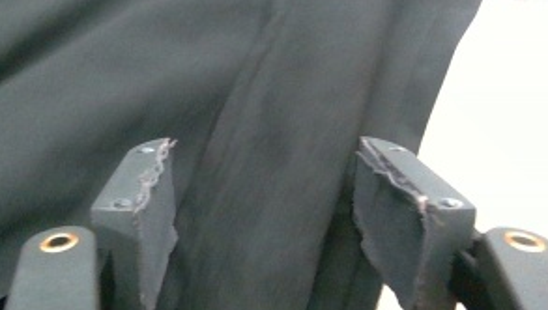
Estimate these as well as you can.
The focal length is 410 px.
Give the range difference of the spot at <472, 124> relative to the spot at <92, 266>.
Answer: Around 8.5cm deeper.
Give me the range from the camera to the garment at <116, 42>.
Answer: Somewhere near 15.9cm.
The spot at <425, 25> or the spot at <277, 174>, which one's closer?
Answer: Closer: the spot at <277, 174>
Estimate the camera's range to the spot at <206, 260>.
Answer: The depth is 11.1cm.
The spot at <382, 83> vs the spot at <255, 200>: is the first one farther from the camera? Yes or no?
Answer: Yes
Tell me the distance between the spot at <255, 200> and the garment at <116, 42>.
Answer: Estimated: 9.0cm.
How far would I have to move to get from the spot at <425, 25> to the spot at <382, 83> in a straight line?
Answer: About 3.6cm.
